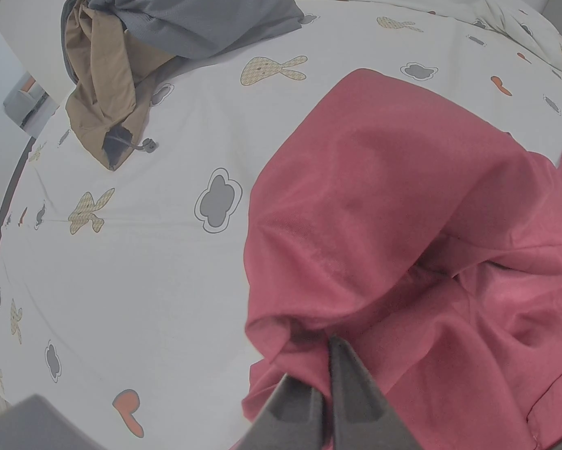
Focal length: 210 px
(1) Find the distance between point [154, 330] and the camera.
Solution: 0.14 m
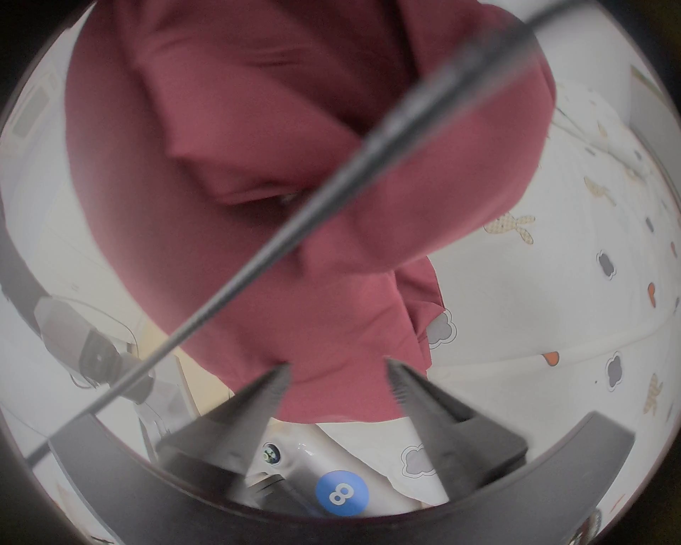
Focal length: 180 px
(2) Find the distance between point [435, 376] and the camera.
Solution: 0.17 m
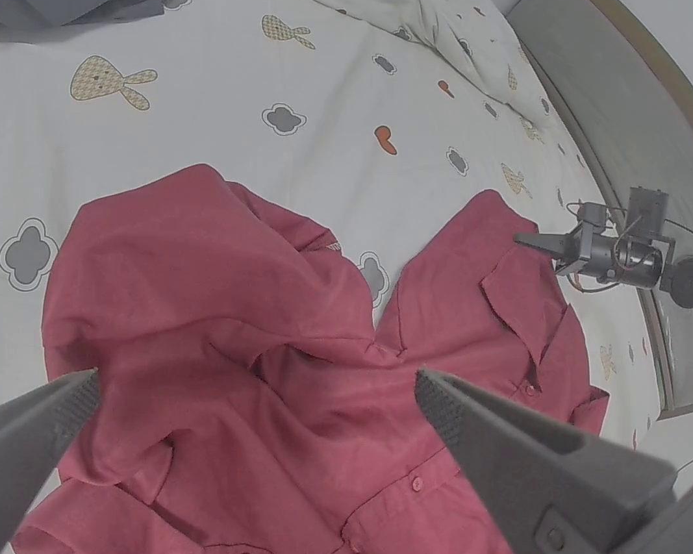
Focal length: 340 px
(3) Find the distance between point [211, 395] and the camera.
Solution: 0.18 m
